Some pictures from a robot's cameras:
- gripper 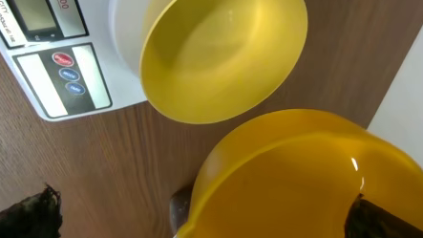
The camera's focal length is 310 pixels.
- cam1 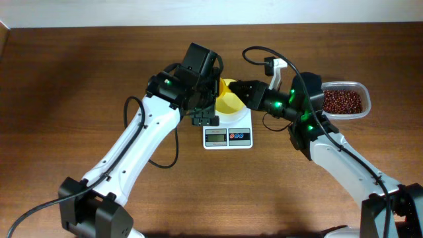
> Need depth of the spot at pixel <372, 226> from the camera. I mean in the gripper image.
0.087 meters
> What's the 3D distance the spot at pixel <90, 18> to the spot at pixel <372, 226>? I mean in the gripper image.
0.205 meters
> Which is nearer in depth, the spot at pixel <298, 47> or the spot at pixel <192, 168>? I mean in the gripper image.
The spot at pixel <298, 47>
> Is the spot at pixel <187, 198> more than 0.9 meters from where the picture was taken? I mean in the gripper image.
No
